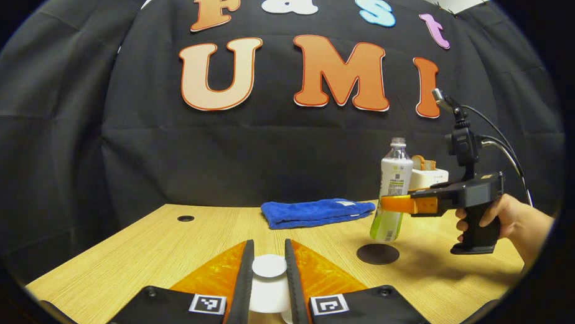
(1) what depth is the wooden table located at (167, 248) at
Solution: 365 millimeters
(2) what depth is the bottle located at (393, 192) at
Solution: 316 millimeters
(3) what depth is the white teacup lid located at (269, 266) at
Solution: 107 millimeters
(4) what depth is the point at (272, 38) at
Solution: 624 millimeters
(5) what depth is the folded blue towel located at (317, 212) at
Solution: 608 millimeters
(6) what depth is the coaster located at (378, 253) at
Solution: 375 millimeters
